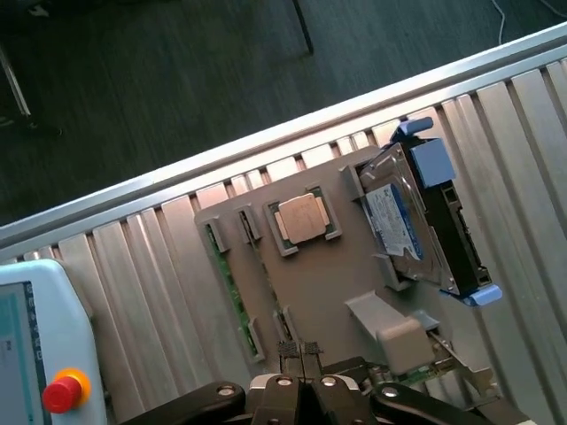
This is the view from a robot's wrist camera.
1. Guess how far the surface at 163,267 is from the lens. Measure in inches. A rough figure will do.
15 in
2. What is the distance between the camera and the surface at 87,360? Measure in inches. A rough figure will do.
13 in
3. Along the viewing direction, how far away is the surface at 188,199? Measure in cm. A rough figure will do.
37 cm
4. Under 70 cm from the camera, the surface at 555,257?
yes
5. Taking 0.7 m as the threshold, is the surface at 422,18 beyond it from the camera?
yes
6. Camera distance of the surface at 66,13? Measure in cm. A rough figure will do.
127 cm
